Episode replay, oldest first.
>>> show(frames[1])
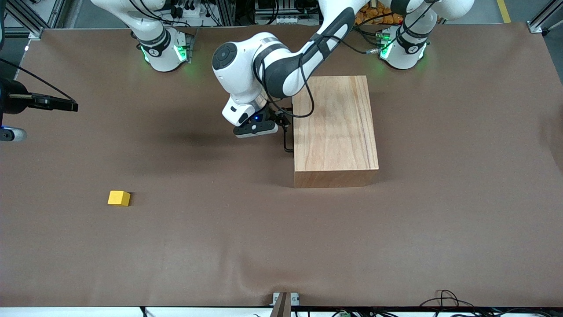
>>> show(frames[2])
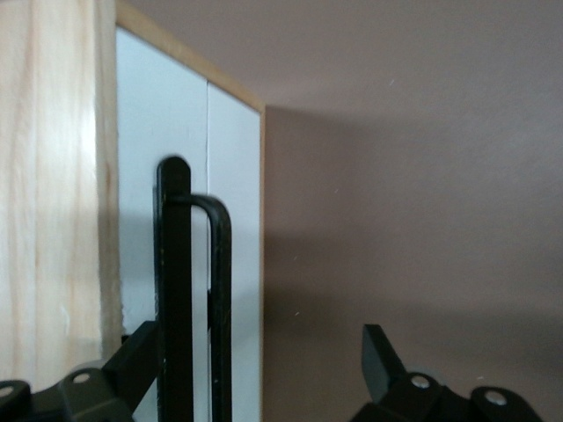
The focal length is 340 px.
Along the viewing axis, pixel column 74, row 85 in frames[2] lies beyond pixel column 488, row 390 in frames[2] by 0.037 meters.
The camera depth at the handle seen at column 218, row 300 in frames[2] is 0.177 meters.
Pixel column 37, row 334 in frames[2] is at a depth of 0.153 meters.
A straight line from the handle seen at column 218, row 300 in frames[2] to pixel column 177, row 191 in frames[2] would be 0.062 meters long.
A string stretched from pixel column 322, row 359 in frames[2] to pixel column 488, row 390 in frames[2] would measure 0.249 meters.
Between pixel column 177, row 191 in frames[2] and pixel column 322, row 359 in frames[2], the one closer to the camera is pixel column 177, row 191 in frames[2].
